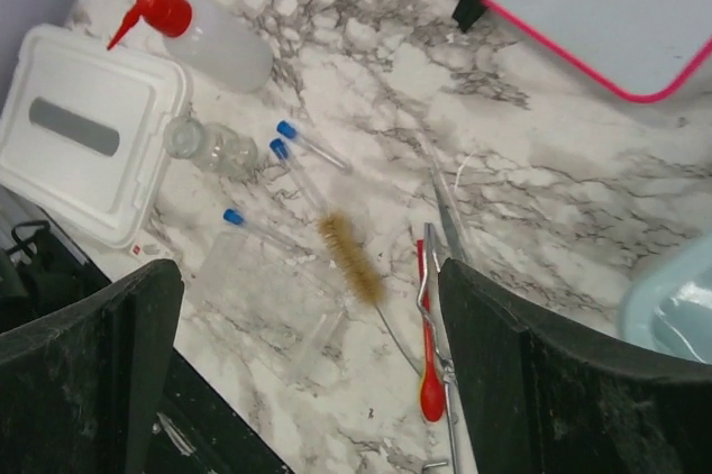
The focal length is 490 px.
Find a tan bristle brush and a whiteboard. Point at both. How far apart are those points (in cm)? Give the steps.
Tan bristle brush: at (334, 226), depth: about 42.9 cm
Whiteboard: at (631, 1), depth: about 30.1 cm
Difference across the image: about 23.4 cm
Depth difference = 42.9 - 30.1 = 12.8 cm
Straight-line distance = sqrt(difference across the image^2 + depth difference^2) = sqrt(23.4^2 + 12.8^2) = 26.7 cm
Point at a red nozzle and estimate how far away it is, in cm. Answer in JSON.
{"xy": [162, 7], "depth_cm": 37.0}
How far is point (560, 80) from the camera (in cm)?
37.8
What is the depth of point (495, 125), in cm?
39.6
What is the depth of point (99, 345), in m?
0.096
